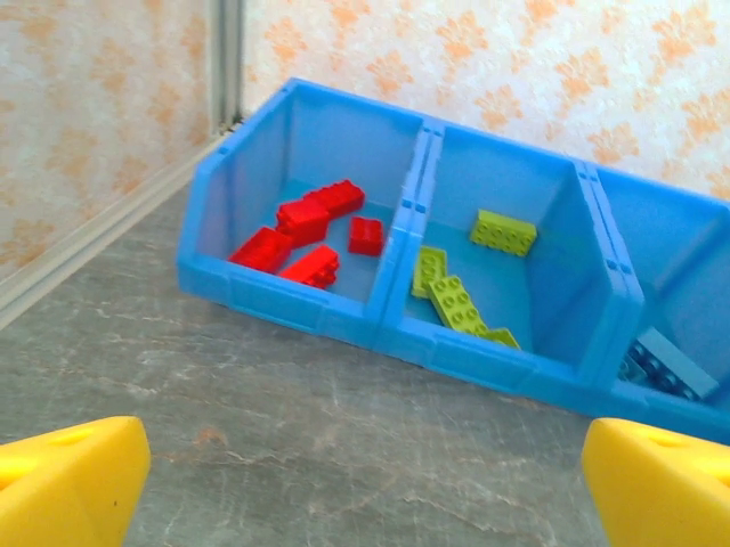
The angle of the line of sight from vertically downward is 48 degrees.
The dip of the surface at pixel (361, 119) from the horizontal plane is 87 degrees.
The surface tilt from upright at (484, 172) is 2 degrees.
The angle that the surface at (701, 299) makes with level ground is 90 degrees.
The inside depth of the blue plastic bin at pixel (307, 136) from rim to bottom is 10.9 centimeters.
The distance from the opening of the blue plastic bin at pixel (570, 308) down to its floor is 10.9 centimeters.
